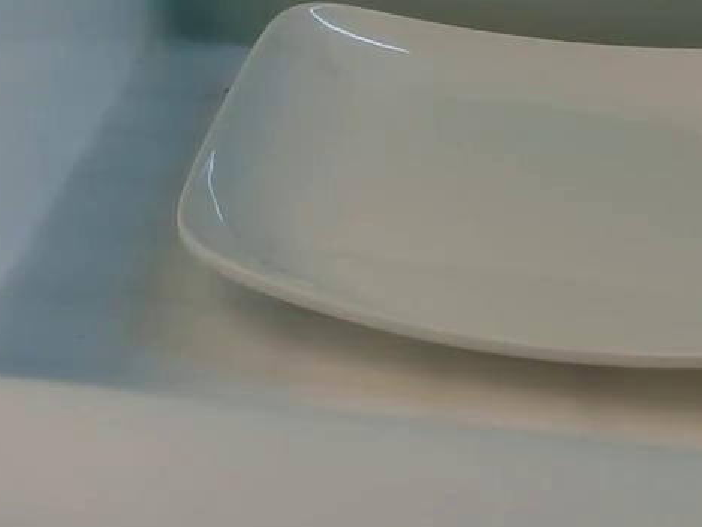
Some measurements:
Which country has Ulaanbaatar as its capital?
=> Ulaanbaatar is the capital of Mongolia.
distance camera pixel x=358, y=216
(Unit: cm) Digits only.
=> 44.8
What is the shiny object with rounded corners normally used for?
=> Serving food
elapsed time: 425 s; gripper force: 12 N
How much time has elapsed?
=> The elapsed time is 425 s.
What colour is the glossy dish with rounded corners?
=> The dish is off-white.
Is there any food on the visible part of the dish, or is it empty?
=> The visible part of the dish is empty.
